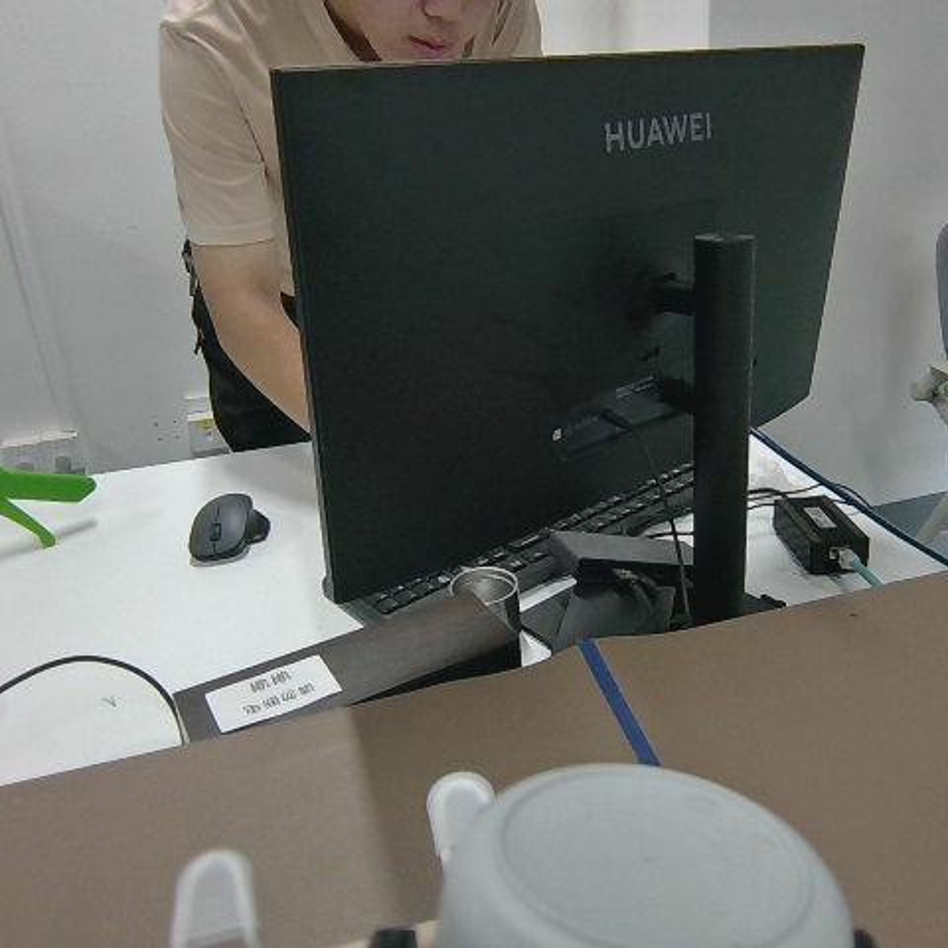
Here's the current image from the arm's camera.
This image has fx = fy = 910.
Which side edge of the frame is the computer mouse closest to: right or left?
Left
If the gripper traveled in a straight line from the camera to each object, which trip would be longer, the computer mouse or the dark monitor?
The computer mouse
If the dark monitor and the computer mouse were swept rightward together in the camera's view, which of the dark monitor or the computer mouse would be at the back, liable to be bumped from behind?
The computer mouse
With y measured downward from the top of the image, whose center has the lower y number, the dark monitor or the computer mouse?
The dark monitor
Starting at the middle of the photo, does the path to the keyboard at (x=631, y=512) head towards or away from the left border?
Away from
